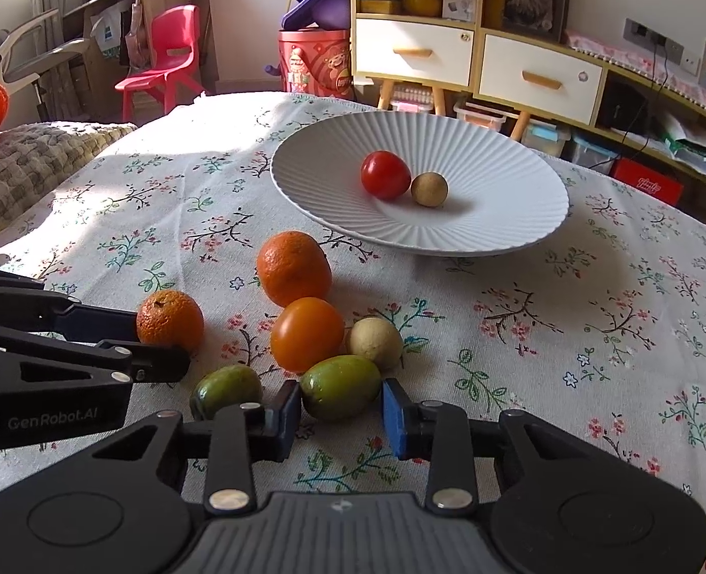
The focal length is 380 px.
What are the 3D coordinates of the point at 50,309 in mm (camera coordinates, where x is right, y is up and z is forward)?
(-139, -9, 133)

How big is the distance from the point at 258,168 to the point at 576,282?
0.28m

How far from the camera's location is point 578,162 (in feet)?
3.43

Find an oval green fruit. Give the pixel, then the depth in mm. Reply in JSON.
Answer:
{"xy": [341, 386], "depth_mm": 136}

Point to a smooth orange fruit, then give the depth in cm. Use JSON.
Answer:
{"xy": [308, 333], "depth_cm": 16.6}

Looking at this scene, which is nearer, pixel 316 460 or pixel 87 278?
pixel 316 460

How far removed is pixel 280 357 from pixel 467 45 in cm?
110.2

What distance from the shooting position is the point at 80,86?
1.42 meters

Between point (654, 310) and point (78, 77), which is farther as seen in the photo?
point (78, 77)

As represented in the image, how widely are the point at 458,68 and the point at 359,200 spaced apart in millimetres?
967

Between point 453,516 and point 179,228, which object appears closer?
point 453,516

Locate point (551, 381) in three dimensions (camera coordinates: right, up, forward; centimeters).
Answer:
(10.4, -4.8, 17.4)

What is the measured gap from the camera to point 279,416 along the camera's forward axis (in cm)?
9.9

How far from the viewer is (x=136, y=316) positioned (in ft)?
0.56

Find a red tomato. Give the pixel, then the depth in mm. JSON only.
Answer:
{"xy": [385, 175], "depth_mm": 259}

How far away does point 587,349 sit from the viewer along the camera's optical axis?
0.19m

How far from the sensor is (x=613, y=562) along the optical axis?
0.108 ft

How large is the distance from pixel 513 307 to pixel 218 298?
17.3 cm

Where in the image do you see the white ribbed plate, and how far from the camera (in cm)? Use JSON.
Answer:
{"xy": [496, 220], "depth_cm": 23.9}

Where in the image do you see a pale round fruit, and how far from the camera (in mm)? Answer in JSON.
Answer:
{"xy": [375, 342], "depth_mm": 167}

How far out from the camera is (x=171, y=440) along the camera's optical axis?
0.07m

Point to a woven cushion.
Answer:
[13,170]

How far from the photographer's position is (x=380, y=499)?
0.184ft
